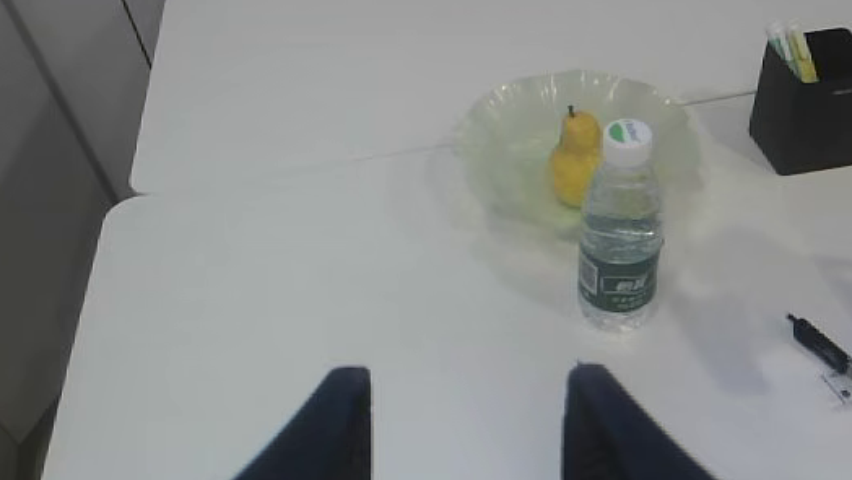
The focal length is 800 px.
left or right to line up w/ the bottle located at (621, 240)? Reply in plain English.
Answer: That's right.
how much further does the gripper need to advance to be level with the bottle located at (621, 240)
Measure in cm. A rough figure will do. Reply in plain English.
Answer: Estimated 41 cm.
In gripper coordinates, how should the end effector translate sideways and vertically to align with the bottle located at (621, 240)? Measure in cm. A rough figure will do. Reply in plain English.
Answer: The gripper should go 11 cm right and 14 cm down.
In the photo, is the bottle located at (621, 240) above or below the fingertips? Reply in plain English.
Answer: The bottle located at (621, 240) appears above the fingertips in the photo.
